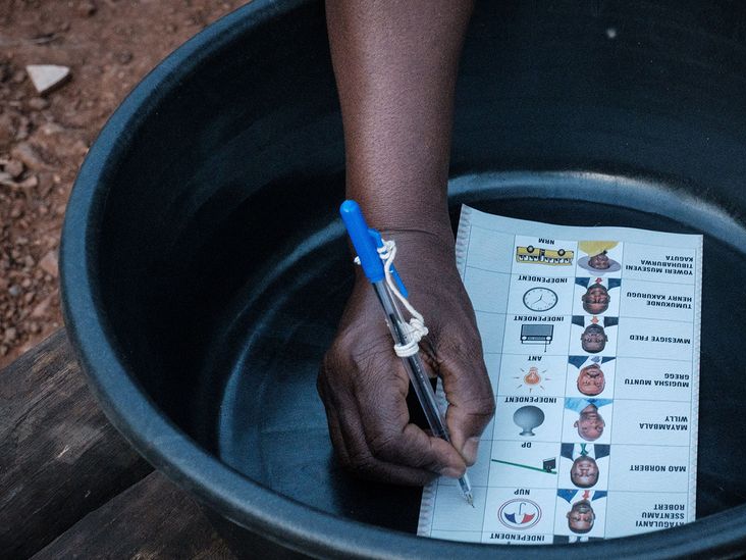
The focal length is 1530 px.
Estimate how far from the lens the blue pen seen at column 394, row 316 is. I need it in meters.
0.700 m

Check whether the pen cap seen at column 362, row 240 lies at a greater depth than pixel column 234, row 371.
no

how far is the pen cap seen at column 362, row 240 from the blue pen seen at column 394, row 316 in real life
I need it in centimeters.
4.6 cm

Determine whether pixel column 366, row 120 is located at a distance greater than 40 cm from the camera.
yes

